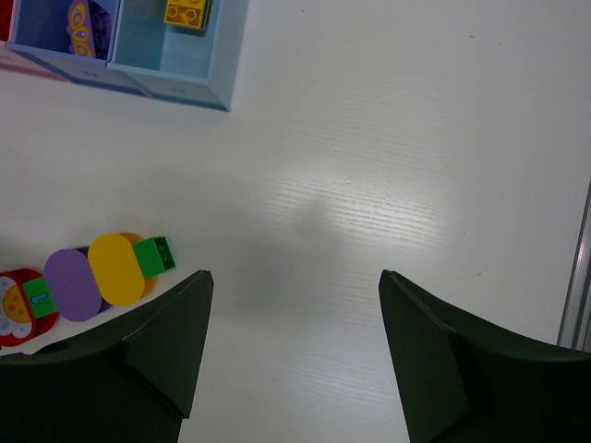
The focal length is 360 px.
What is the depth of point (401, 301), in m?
0.119
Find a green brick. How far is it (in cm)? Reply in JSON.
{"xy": [38, 293], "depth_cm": 29.8}
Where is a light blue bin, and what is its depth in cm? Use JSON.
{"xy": [181, 65], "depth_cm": 32.3}
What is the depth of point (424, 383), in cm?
9.8
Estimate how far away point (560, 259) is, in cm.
32.4
